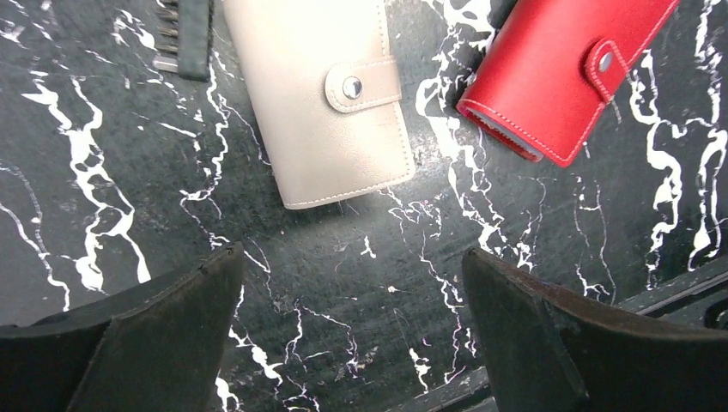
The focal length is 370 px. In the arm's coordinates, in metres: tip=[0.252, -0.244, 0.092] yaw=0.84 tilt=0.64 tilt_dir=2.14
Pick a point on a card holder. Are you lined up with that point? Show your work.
Card holder: at (312, 43)
Going straight down, the gripper lands at: (328, 205)
Error right in the image: about -0.010 m
Error up in the image: about 0.083 m
Image right, in the arm's axes = (cos(yaw), sin(yaw)) = (cos(0.84), sin(0.84)) = (0.667, 0.745)
Image up, in the arm's axes = (-sin(yaw), cos(yaw)) = (-0.745, 0.667)
Move = error right * image right + error up * image up = -0.010 * (0.667, 0.745) + 0.083 * (-0.745, 0.667) = (-0.069, 0.048) m
New position = tip + move = (0.252, -0.244) + (-0.069, 0.048) = (0.183, -0.196) m
Distance to move = sqrt((-0.069)^2 + 0.048^2) = 0.084 m
Lined up (within 0.02 m)? 0.084 >= 0.02, so no
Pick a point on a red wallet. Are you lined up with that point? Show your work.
Red wallet: at (569, 43)
Going straight down, the gripper lands at: (328, 205)
Error right in the image: about 0.120 m
Error up in the image: about 0.090 m
Image right, in the arm's axes = (cos(yaw), sin(yaw)) = (cos(0.84), sin(0.84)) = (0.667, 0.745)
Image up, in the arm's axes = (-sin(yaw), cos(yaw)) = (-0.745, 0.667)
Move = error right * image right + error up * image up = 0.120 * (0.667, 0.745) + 0.090 * (-0.745, 0.667) = (0.013, 0.149) m
New position = tip + move = (0.252, -0.244) + (0.013, 0.149) = (0.265, -0.095) m
Distance to move = sqrt(0.013^2 + 0.149^2) = 0.150 m
Lined up (within 0.02 m)? 0.150 >= 0.02, so no
